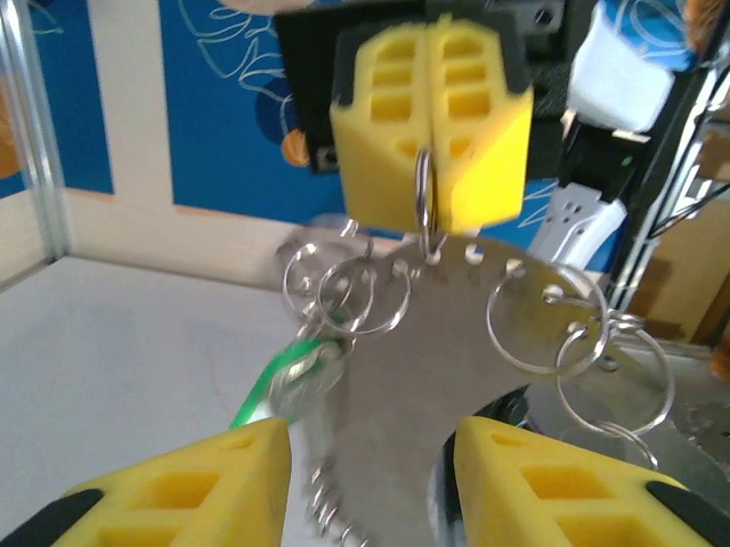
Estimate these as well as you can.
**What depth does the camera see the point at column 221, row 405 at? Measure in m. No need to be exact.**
0.56 m

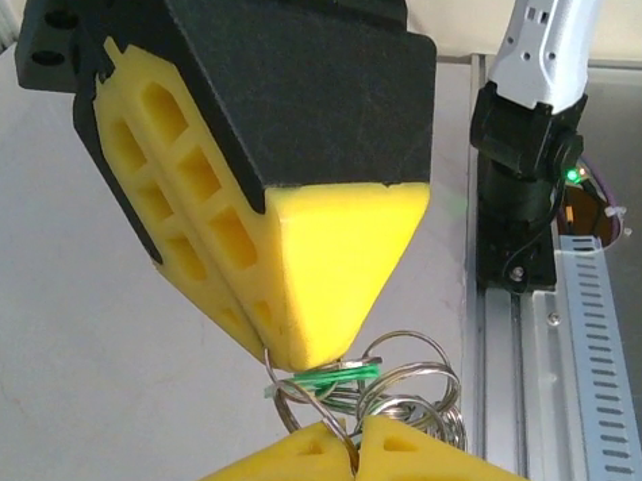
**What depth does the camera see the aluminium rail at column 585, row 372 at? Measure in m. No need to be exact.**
0.41 m

